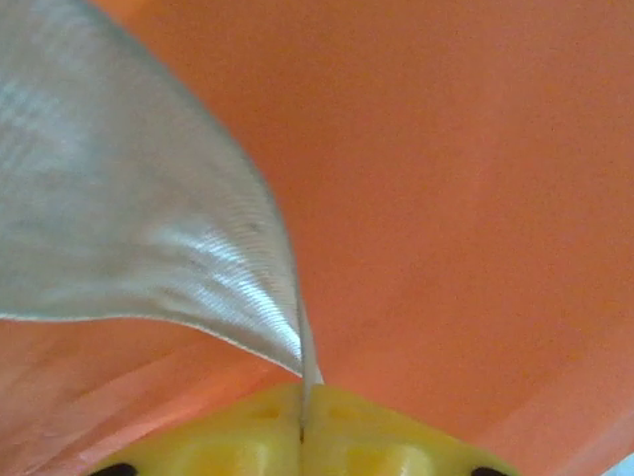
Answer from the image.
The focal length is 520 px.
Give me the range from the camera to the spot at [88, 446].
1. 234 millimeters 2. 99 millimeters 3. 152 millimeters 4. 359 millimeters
2.
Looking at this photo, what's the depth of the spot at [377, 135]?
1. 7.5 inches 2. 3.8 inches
2.
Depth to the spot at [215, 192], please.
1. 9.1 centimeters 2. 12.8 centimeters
1.
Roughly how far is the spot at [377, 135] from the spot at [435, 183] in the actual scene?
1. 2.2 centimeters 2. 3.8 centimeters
1.
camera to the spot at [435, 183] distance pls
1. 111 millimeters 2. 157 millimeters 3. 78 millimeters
1.
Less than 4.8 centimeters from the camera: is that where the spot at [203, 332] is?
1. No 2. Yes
1.
